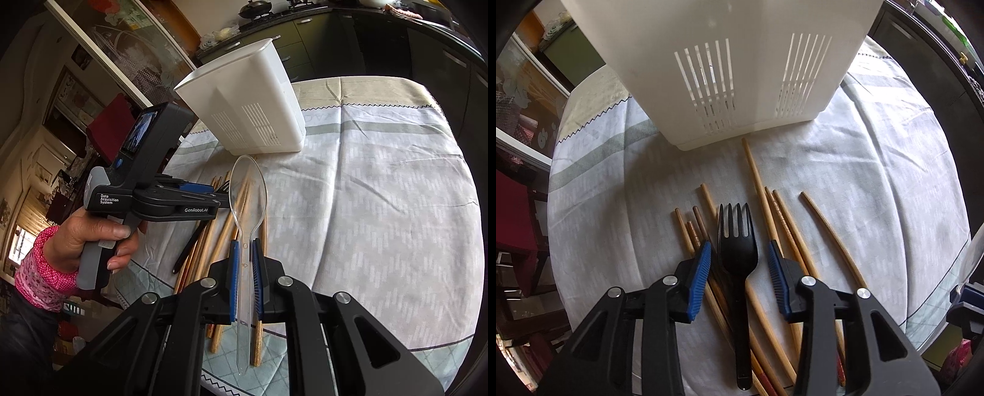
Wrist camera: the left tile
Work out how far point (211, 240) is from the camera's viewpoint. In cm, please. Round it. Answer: It's roughly 26 cm from the lens.
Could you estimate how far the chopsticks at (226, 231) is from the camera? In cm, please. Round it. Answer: 25 cm.
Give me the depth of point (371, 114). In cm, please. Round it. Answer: Depth: 23 cm.
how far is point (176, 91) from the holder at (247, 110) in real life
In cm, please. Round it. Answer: They're about 10 cm apart.
